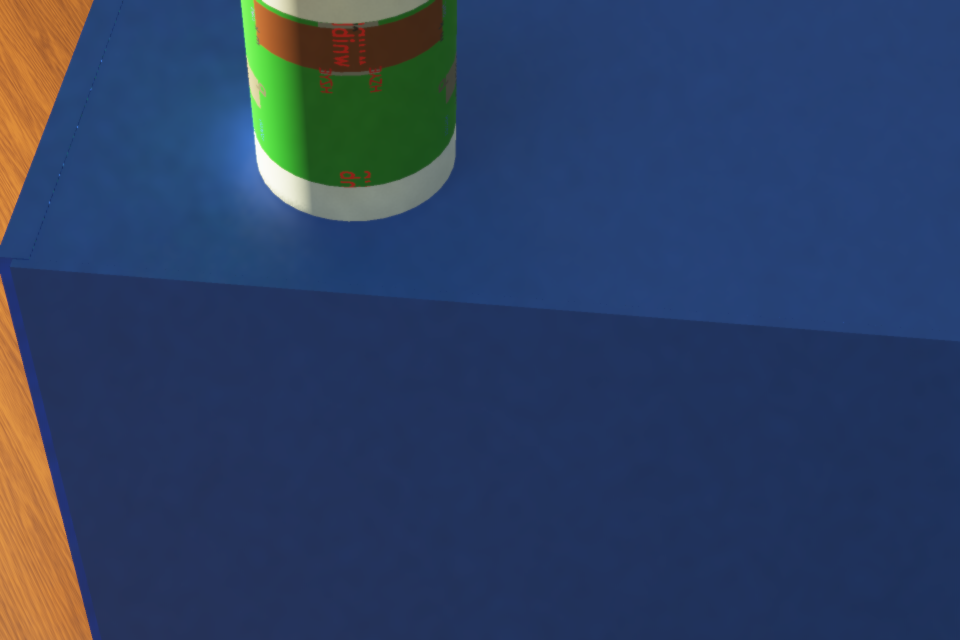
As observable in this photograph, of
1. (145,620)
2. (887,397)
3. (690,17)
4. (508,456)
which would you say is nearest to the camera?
(887,397)

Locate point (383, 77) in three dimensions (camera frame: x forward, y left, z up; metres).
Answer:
(0.556, 0.029, 0.073)

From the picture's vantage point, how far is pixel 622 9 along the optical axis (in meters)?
0.67

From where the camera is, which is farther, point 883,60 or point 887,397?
point 883,60

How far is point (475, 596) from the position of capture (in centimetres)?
69.1

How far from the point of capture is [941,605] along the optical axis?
0.67 meters

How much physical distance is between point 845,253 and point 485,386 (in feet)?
0.40

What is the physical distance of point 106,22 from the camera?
2.177ft

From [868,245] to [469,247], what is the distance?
5.03 inches

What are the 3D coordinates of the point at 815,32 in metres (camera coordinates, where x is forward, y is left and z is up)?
(0.666, -0.121, 0.103)

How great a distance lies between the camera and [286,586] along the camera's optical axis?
0.70 metres

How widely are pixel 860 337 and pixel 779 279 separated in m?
0.03

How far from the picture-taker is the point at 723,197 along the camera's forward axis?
60.7cm

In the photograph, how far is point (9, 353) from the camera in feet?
3.99

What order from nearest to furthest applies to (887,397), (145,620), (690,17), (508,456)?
(887,397)
(508,456)
(690,17)
(145,620)

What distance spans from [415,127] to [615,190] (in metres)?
0.07

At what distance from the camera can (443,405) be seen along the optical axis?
61.1 cm

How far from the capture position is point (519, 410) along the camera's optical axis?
1.999ft

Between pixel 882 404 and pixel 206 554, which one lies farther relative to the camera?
pixel 206 554

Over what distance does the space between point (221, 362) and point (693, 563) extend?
0.18 m

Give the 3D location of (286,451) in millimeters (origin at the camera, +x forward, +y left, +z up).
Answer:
(637, 66, -45)

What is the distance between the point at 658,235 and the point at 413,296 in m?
0.08

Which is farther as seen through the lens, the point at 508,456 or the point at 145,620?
the point at 145,620
